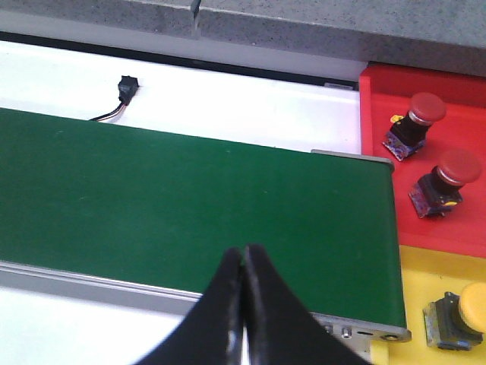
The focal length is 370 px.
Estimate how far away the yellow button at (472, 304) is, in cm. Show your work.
True span ≈ 3.3 cm
Edges: (472, 283), (472, 328)
Apparent span = 328 − 283 = 45 px
Depth = focal length × true span / apparent span = 370 × 3.3 / 45 = 27.1 cm
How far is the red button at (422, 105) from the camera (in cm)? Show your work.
True span ≈ 3.6 cm
Edges: (410, 104), (445, 109)
Apparent span = √((445 − 410)² + (109 − 104)²) = 35 px
Depth = focal length × true span / apparent span = 370 × 3.6 / 35 = 38.1 cm
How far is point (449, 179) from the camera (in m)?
0.347
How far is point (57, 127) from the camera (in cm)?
36.1
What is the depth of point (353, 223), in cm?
31.7
